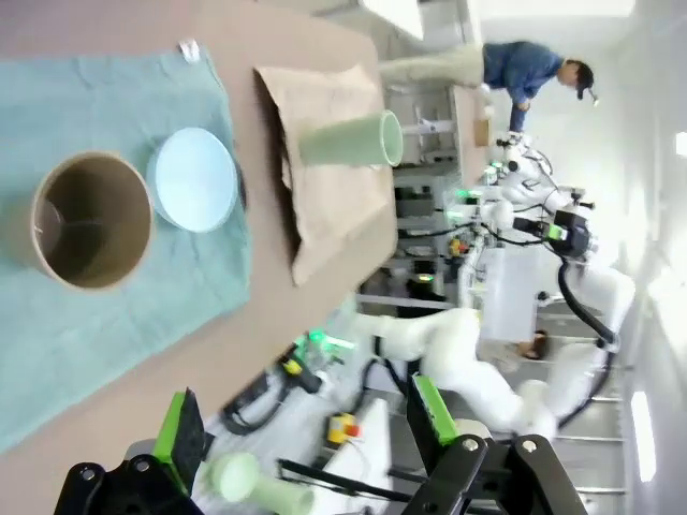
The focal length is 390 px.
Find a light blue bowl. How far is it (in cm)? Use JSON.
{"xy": [191, 181], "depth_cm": 39.6}
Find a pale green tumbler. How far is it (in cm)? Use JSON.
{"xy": [368, 140], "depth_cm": 57.3}
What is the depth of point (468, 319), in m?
0.975
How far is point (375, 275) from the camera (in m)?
3.145
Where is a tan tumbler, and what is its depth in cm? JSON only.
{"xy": [82, 231], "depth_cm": 30.3}
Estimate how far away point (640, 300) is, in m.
3.195
